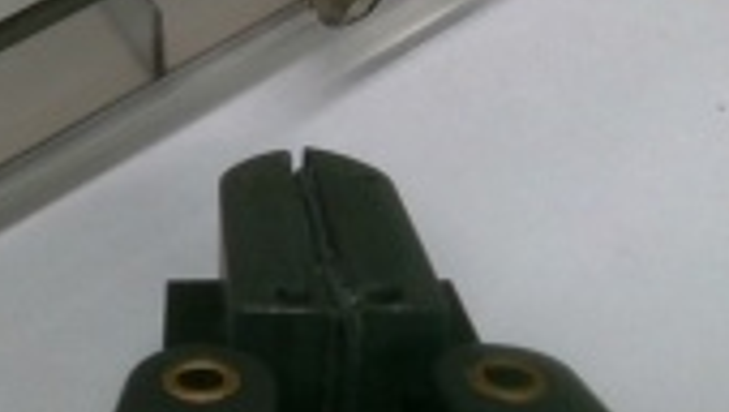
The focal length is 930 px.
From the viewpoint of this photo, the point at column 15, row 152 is 12 cm away.
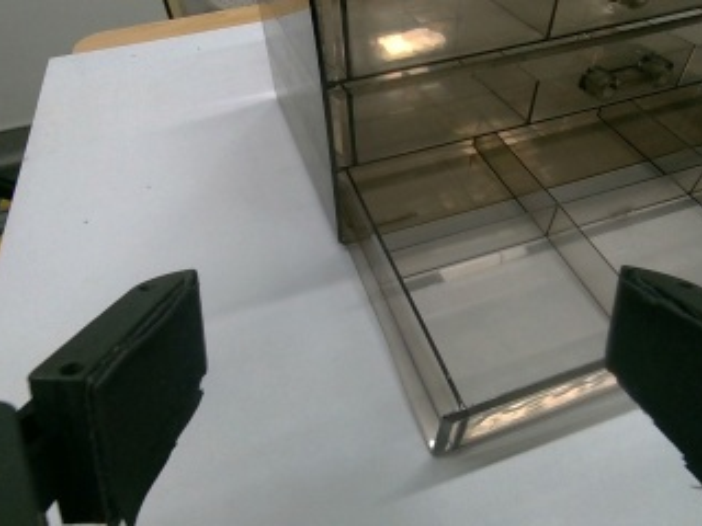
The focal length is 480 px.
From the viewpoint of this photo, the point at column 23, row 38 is 121 cm away.
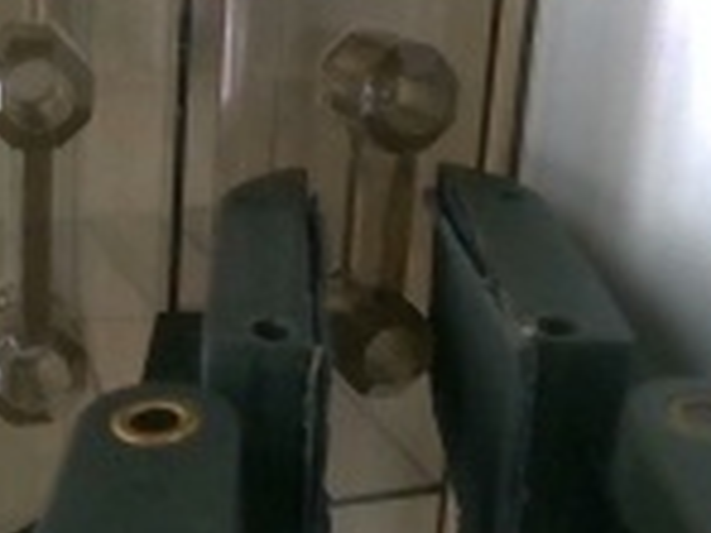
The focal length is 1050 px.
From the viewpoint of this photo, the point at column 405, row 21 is 10 cm away.
